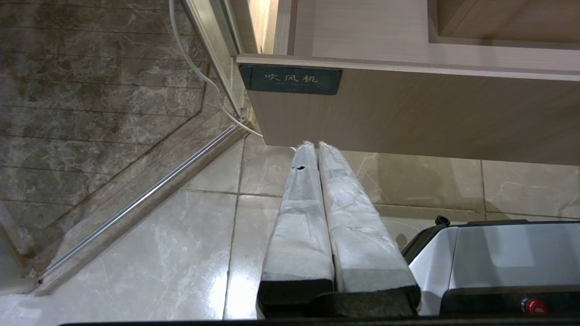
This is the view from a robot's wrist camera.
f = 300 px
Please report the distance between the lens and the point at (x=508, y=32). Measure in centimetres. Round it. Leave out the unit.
47
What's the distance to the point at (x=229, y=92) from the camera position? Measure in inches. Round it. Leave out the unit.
23
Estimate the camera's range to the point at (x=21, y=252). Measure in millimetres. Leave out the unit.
653
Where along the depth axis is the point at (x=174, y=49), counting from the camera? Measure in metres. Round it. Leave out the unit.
0.78
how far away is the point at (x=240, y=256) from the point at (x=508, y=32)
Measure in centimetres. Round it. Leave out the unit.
65
